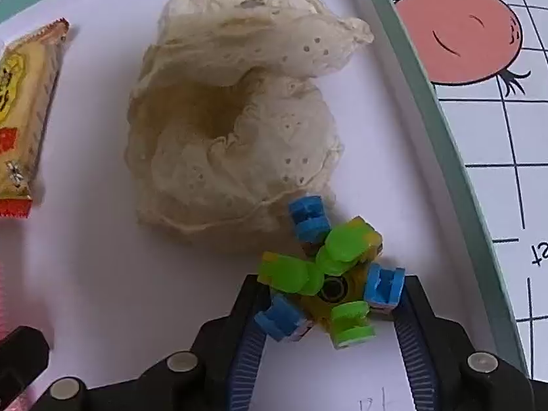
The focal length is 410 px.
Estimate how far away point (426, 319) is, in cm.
9.1
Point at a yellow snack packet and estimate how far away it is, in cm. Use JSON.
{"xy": [4, 157], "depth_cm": 13.0}
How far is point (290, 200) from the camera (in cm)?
11.3
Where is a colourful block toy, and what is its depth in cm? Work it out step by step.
Pixel: (384, 285)
Edge pixels: (378, 309), (387, 268)
Size in pixels = √((387 − 378)² + (309 − 268)²) = 42 px
Real size ≈ 1.1 cm
Distance = focal length × real size ÷ size in pixels = 410 × 1.1 ÷ 42 = 10.7 cm
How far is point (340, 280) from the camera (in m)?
0.104
